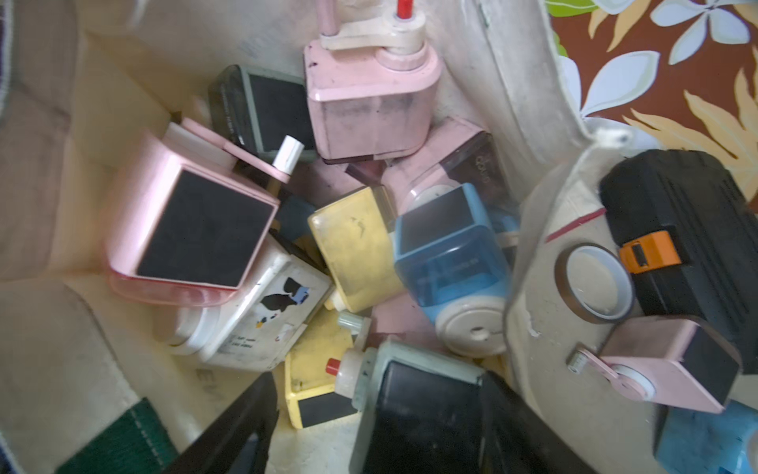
1. If the hand keeps moving straight where it points, how far until the fingertips are level with the blue pencil sharpener at pixel <451, 265> in mm? Number only.
58
2. How far should you strafe to line up with the pink pencil sharpener at pixel <372, 61> in mm?
5 to the left
3. How far in front of the tool tip does the pink pencil sharpener at pixel <372, 61> sit along the gripper's pointing direction, ignoring sideways offset in mm? Number only.
122
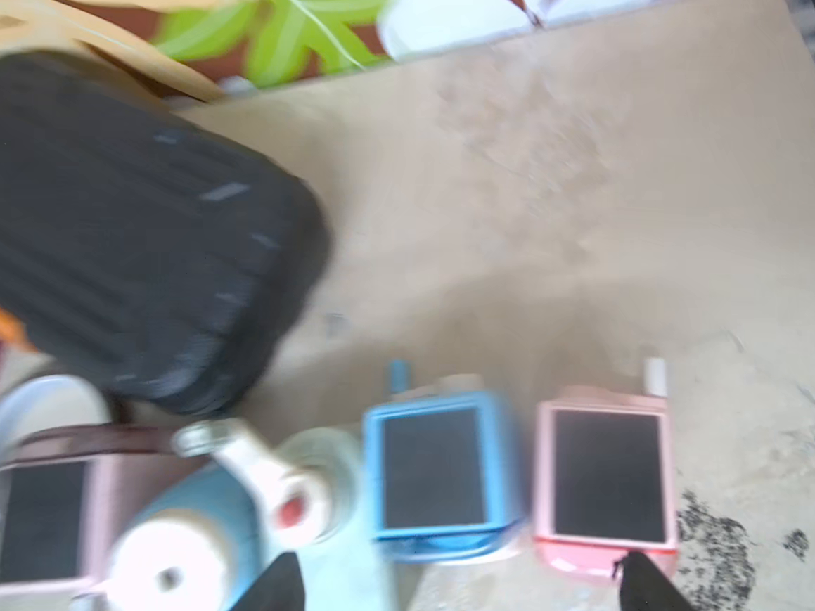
4. If the hand keeps moving straight where it points, how far until the fingertips are level with the blue sharpener at pixel <444, 476> in mm? Number only.
75
5. How far should you strafe to line up with the blue sharpener at pixel <444, 476> in mm?
6 to the left
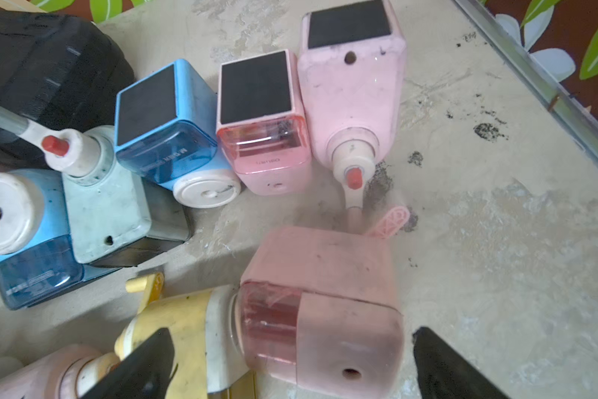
6. If the hand keeps moving straight where it points, how far until the fingertips are level with the pink pencil sharpener at pixel <261, 130> in mm? Number only.
83
7. How far should you strafe to line up with the pink pencil sharpener at pixel <261, 130> in mm?
18 to the left
